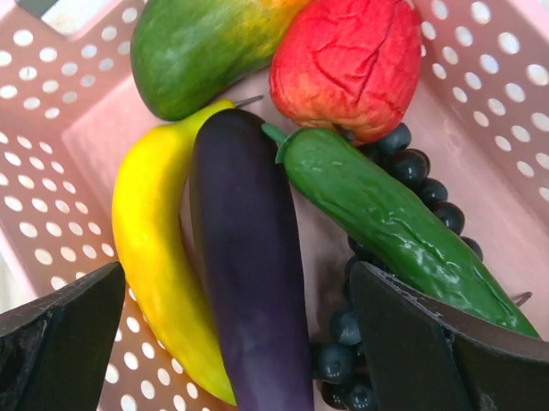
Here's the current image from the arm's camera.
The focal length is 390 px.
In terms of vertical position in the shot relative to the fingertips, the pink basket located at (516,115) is further up.
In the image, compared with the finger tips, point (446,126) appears higher.
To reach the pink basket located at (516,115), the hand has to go right.
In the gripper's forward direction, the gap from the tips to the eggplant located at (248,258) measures 0.016 m.
